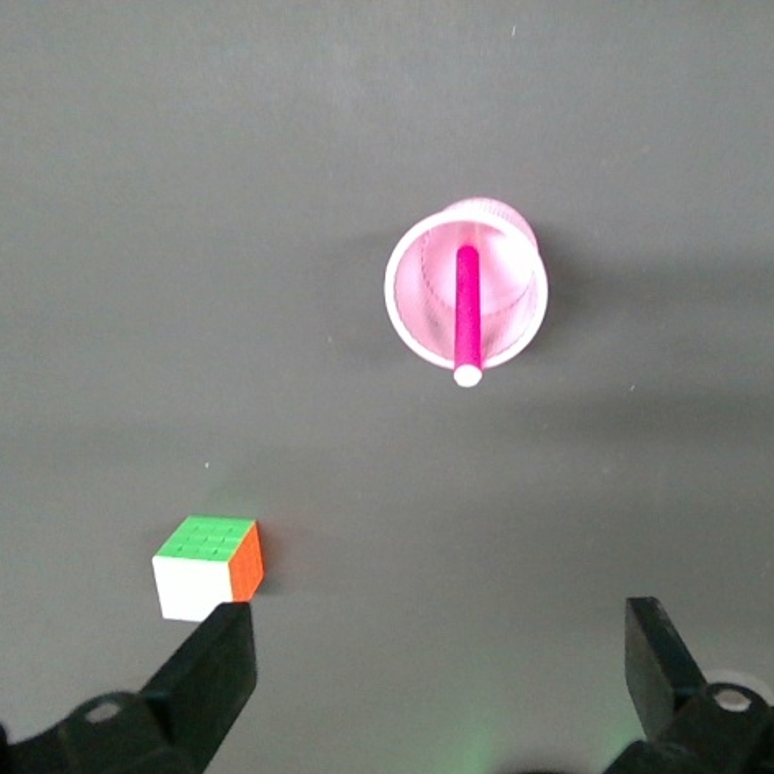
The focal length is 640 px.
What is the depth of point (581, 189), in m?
0.42
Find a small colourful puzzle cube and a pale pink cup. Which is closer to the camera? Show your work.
Small colourful puzzle cube: pixel (209, 564), depth ≈ 48.6 cm
Pale pink cup: pixel (423, 277), depth ≈ 43.5 cm
Depths: 43.5 < 48.6
Answer: pale pink cup
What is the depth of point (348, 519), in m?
0.53
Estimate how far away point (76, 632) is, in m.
0.60
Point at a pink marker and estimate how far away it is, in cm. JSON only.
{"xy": [468, 261], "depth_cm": 38.7}
